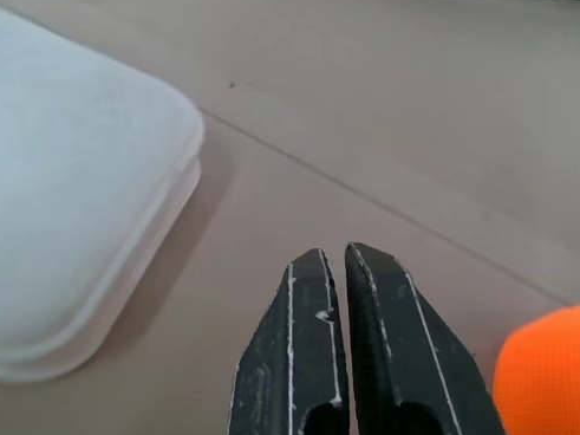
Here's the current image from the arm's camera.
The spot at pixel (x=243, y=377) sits 63 millimeters from the camera.
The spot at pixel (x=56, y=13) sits 171 millimeters from the camera.
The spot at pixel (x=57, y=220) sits 121 millimeters from the camera.
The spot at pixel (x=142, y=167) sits 137 millimeters from the camera.
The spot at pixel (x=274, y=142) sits 160 millimeters from the camera.
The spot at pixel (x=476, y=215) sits 160 millimeters from the camera.
